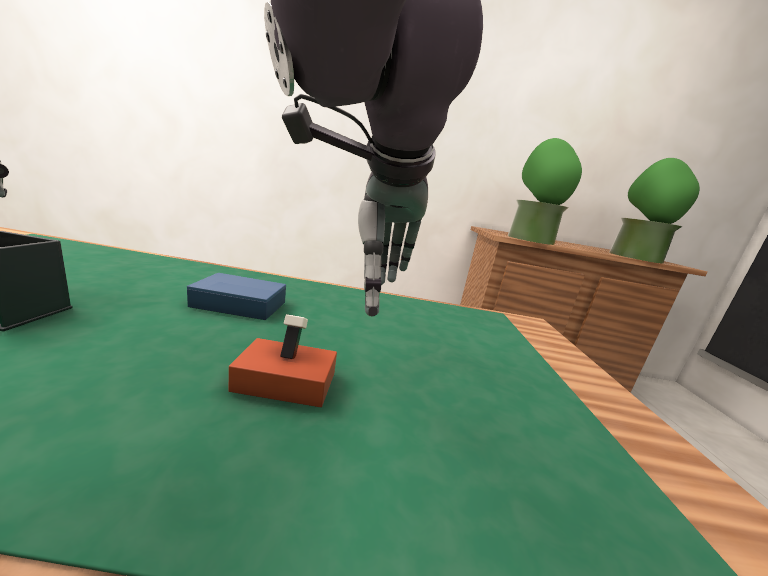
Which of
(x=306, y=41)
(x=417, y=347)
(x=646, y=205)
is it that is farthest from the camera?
(x=646, y=205)

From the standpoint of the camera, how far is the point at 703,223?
2144 mm

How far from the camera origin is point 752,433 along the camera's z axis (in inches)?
77.31

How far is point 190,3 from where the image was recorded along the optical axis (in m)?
1.913

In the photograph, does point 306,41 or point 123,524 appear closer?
point 306,41

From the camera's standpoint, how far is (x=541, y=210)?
1.612m

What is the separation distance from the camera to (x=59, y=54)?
2.035 m

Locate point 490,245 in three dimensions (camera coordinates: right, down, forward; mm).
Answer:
(664, -265, 1857)

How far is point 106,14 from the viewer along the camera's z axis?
1.954 metres

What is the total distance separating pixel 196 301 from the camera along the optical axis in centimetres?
66.7

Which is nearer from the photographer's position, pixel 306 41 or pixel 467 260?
pixel 306 41

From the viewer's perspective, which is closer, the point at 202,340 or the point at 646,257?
the point at 202,340

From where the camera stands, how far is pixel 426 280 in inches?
93.27

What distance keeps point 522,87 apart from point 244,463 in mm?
2461

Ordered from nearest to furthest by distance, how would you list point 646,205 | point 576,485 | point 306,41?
point 306,41 < point 576,485 < point 646,205

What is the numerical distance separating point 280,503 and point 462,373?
15.54 inches

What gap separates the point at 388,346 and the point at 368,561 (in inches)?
15.83

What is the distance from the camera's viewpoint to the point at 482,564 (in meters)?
0.278

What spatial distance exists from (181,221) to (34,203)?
46.37 inches

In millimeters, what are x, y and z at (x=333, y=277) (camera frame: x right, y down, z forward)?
(-407, -85, 2400)

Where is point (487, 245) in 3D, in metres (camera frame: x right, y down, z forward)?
(0.665, -0.273, 1.915)

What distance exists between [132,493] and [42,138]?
324.7 cm

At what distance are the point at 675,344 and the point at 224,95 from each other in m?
3.920
